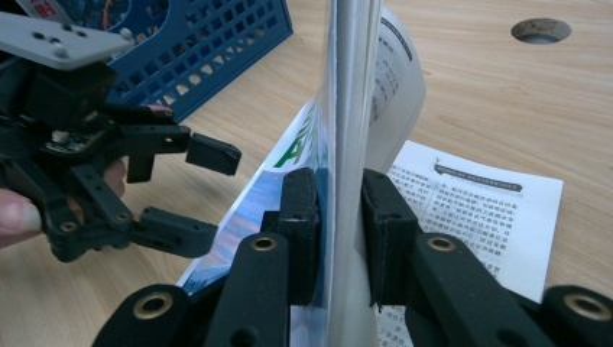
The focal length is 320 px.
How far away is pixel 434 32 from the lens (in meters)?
0.352

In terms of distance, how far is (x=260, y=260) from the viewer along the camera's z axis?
0.213ft

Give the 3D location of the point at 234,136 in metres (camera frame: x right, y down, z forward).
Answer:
(-0.071, -0.037, 0.316)

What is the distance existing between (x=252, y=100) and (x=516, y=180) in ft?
0.847

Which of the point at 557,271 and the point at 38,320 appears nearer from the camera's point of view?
the point at 557,271

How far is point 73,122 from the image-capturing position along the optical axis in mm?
167

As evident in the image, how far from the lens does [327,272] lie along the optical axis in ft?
0.244

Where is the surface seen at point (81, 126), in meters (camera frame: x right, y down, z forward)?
(-0.132, -0.027, 0.184)

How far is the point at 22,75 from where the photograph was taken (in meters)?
0.152

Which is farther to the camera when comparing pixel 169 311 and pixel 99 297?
pixel 99 297

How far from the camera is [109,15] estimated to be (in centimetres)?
38.2

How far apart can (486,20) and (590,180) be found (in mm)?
222

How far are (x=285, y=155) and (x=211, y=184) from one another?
0.071 metres

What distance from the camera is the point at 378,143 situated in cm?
14.6

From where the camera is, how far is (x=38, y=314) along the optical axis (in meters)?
0.236

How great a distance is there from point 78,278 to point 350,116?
27.9 centimetres

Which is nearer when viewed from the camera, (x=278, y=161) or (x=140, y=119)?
(x=140, y=119)

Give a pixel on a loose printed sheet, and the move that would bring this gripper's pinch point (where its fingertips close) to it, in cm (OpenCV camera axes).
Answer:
(477, 210), offset (10.6, 1.8, 9.6)
